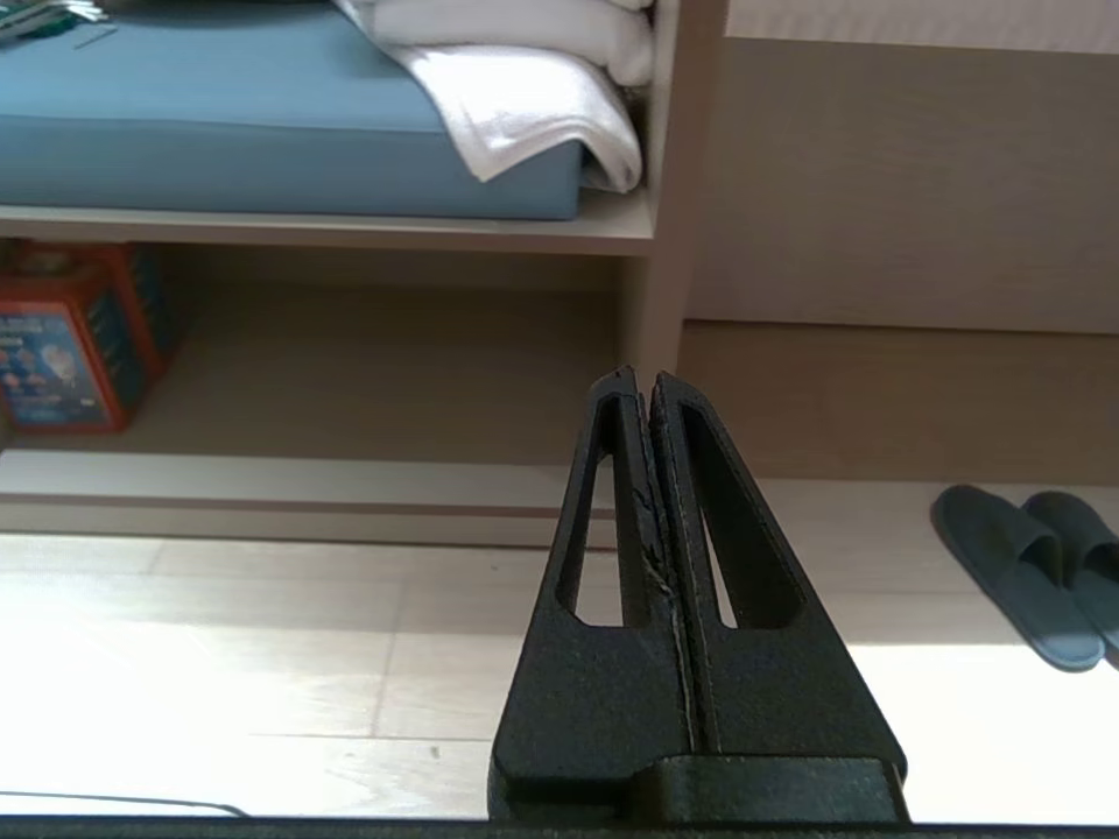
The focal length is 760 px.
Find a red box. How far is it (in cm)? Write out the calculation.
Location: (42, 322)
Opposite edges: (25, 277), (89, 431)
Size in the image = sqrt((89 - 25)^2 + (431 - 277)^2) = 167 px
True size: about 19.7 cm
Distance from the camera = focal length * true size / size in the image = 760 * 19.7 / 167 = 89.7 cm
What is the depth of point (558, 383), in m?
1.074
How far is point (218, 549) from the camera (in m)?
0.922
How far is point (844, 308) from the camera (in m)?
1.319
